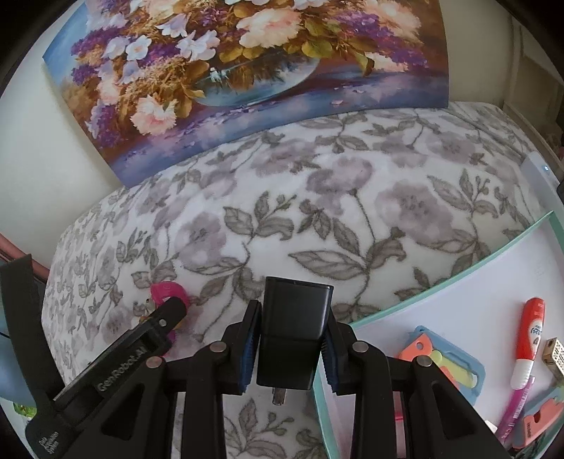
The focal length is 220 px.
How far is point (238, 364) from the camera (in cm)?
7.1
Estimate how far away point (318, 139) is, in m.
0.239
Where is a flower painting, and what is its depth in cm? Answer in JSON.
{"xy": [161, 82], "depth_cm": 19.4}
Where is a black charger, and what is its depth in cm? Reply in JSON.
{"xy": [294, 306], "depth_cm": 9.4}
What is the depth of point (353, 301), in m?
0.153
